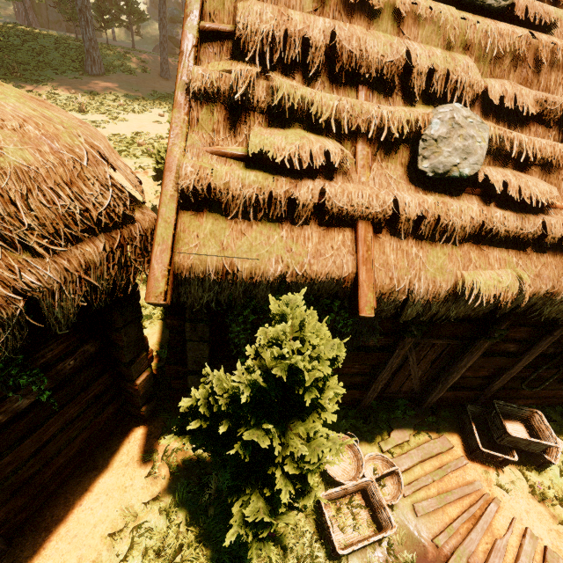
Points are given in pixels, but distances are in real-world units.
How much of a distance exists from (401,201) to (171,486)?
5044mm

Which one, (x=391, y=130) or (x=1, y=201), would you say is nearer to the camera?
(x=1, y=201)

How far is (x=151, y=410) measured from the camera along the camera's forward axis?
4746 mm

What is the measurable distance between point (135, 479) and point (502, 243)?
239 inches

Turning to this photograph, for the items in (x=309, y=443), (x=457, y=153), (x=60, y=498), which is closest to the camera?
(x=309, y=443)

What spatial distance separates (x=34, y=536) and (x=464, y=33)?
846 centimetres

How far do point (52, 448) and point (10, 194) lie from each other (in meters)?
3.41

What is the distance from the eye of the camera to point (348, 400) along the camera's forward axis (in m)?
5.58

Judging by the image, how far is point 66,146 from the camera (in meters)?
2.12

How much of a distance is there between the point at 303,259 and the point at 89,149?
83.0 inches

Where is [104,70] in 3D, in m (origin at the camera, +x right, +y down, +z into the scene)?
(-13.34, -15.86, 21.19)

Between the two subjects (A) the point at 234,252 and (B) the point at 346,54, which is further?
(B) the point at 346,54

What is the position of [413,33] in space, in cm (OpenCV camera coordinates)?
(168, -314, 357)

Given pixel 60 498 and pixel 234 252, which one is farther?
pixel 60 498

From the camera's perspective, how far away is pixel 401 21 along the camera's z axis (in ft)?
11.6

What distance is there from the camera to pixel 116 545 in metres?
3.55

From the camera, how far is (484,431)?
5.81 metres

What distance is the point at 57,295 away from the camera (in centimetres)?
212

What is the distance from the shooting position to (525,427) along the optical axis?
5539 mm

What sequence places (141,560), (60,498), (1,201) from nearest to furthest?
(1,201) < (141,560) < (60,498)

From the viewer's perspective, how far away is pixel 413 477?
16.0ft

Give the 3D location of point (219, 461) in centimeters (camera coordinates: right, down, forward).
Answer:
(-99, 288, 451)

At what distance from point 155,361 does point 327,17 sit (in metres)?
6.21
